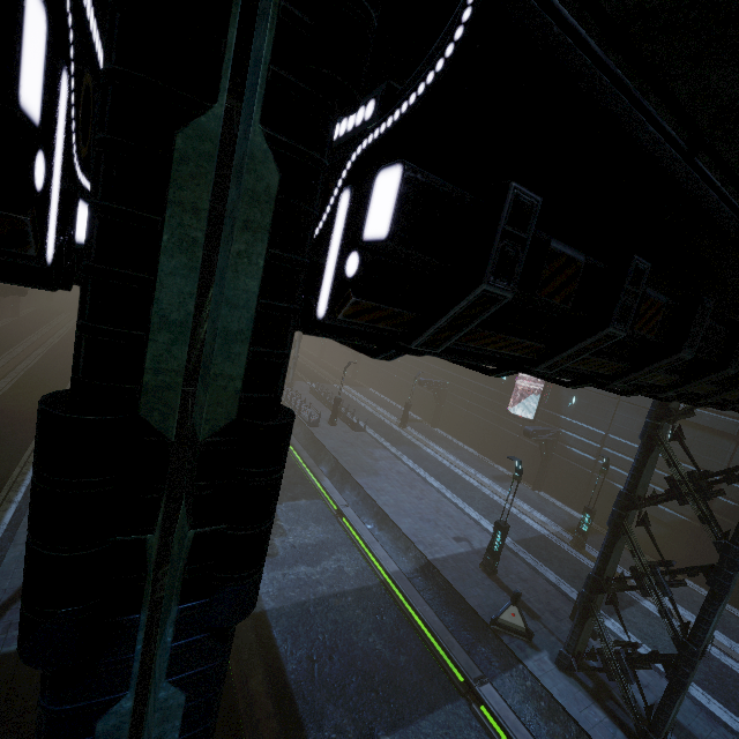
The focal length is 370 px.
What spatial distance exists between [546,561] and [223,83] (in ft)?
74.4

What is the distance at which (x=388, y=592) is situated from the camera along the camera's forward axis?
618 inches

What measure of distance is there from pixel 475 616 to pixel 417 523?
5.60m

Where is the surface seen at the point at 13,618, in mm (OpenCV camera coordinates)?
(-9761, 6819, 10125)

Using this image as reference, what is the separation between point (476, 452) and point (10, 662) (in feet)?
100

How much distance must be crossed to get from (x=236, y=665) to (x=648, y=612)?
1772 centimetres

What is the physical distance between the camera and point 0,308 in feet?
129

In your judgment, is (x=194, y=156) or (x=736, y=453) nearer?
(x=194, y=156)

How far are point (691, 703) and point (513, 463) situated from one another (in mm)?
18241

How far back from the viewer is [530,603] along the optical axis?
15.5 metres

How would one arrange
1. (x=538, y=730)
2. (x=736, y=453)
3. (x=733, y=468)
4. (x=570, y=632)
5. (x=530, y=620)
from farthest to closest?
(x=736, y=453) > (x=530, y=620) > (x=570, y=632) > (x=538, y=730) > (x=733, y=468)

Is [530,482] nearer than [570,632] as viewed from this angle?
No

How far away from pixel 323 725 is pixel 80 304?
530 inches

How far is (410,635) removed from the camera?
45.6ft

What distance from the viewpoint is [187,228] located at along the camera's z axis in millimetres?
1611

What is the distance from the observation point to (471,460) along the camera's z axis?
1224 inches

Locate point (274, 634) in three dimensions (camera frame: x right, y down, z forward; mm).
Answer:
(-3263, 9077, 12656)

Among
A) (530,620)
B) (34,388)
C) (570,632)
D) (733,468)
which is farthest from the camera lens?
(34,388)

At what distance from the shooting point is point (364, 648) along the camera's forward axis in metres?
12.9

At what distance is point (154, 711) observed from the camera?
85.0 inches

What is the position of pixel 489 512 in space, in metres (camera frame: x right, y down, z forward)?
(7.33, 8.75, 22.67)

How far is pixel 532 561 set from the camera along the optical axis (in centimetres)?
1856

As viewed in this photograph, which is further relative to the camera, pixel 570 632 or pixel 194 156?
pixel 570 632
